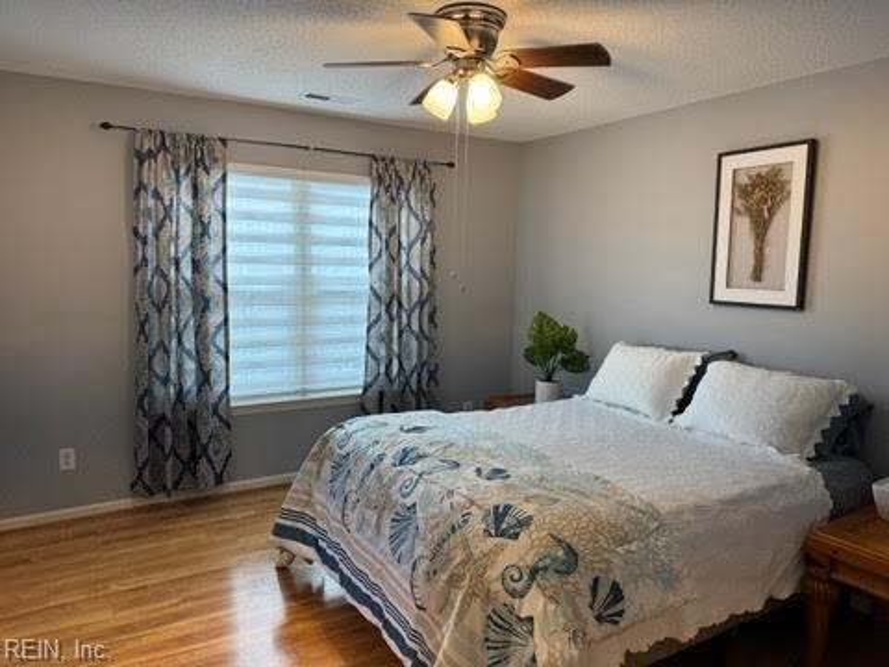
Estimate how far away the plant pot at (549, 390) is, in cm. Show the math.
Edges: (534, 391), (561, 391)
Physical size ≈ 17.5 cm
Size in pixels = 561 - 534 = 27 px
Focal length ≈ 640 px
Distance from the camera = focal length × physical size / size in pixels = 640 × 17.5 / 27 = 414.8 cm
